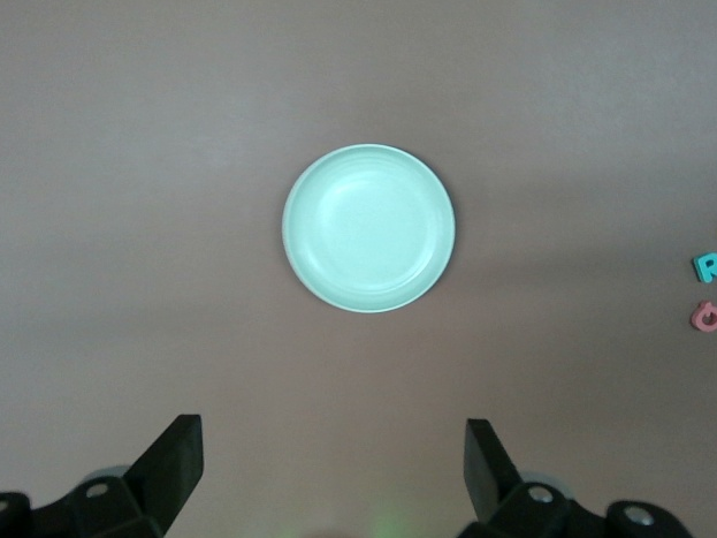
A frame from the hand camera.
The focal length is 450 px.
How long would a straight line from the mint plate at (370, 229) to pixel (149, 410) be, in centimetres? 40.6cm
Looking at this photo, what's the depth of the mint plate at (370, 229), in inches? 21.4in
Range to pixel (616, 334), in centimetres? 56.3cm
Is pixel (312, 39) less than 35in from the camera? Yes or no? Yes
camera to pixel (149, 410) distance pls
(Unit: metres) 0.628m
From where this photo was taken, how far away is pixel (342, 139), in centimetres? 52.7cm
